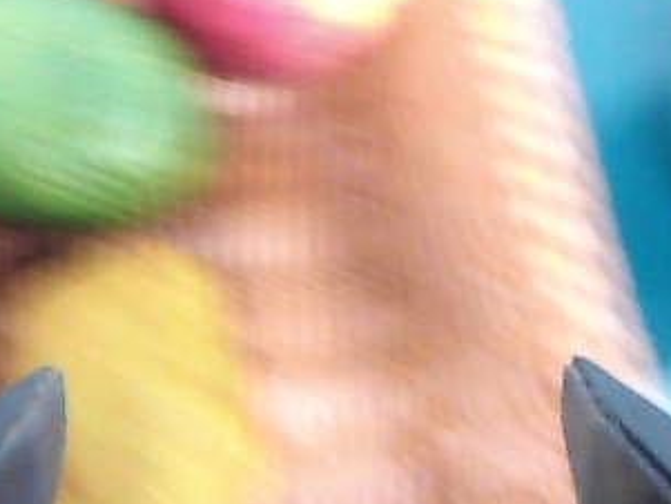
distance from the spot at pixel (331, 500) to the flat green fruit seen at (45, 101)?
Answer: Approx. 0.122 m
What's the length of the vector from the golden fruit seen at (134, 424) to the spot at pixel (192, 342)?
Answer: Approx. 0.020 m
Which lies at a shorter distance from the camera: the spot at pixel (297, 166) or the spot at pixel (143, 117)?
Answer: The spot at pixel (143, 117)
